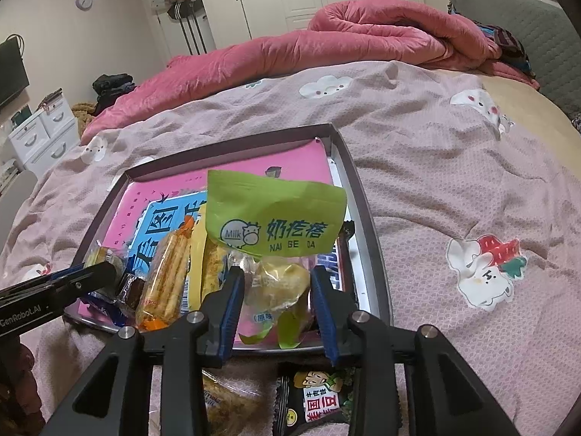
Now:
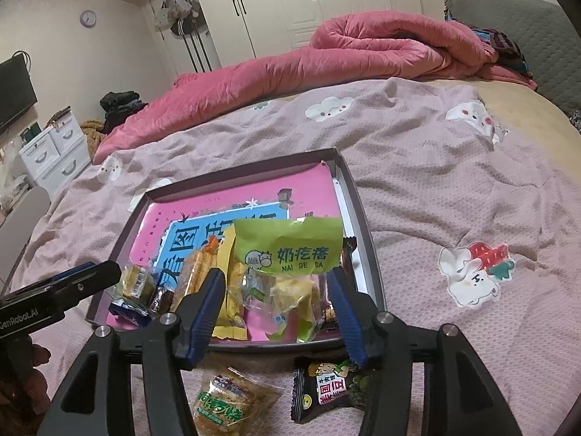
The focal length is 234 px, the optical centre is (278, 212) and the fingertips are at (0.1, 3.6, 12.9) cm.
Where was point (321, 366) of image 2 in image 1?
[310, 376]
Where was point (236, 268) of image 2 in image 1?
[213, 254]
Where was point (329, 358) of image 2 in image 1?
[318, 365]
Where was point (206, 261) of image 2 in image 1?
[180, 246]
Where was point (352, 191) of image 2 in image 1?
[350, 171]
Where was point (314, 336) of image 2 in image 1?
[302, 339]
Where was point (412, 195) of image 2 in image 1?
[418, 178]
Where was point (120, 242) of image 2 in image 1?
[95, 224]
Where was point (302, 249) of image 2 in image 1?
[298, 222]
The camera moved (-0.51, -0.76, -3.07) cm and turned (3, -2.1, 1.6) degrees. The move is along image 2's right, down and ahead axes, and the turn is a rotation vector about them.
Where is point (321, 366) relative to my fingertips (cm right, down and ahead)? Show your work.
Same point in image 1: (310, 376)
Lens distortion: noticeable, but triangulation still works here
Without the rotation = (310, 376) rotated by (-3, 2.1, -1.6) degrees = (325, 395)
Shift in y = 395 - 366 = 29 px
Pixels from centre = 395 - 212 = 183 px
Depth = (focal length · move down - pixels from centre · move ahead) / shift = (234 · (-0.76) - 183 · (-3.07)) / 29 = (-177.84 - (-561.81)) / 29 = 383.97 / 29 = 13.2 cm
Right of the camera ≈ 3.0 cm
Down from the camera ≈ 10.5 cm
From the fingertips = (right, down, depth) - fingertips = (3.0, 10.5, 13.2) - (0.1, 3.6, 12.9) = (2.9, 6.9, 0.3) cm
Between the fingers? no
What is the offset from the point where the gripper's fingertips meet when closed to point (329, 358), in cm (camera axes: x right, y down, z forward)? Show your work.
Same point in image 1: (318, 365)
Lens distortion: noticeable, but triangulation still works here
Without the rotation = (318, 365) rotated by (-3, 2.1, -1.6) degrees = (333, 383)
Shift in y = 383 - 358 = 25 px
Pixels from centre = 383 - 212 = 171 px
Depth = (focal length · move down - pixels from centre · move ahead) / shift = (234 · (-0.76) - 171 · (-3.07)) / 25 = (-177.84 - (-524.97)) / 25 = 347.13 / 25 = 13.9 cm
Right of the camera ≈ 3.6 cm
Down from the camera ≈ 10.4 cm
From the fingertips = (right, down, depth) - fingertips = (3.6, 10.4, 13.9) - (0.1, 3.6, 12.9) = (3.5, 6.8, 1.0) cm
Between the fingers? no
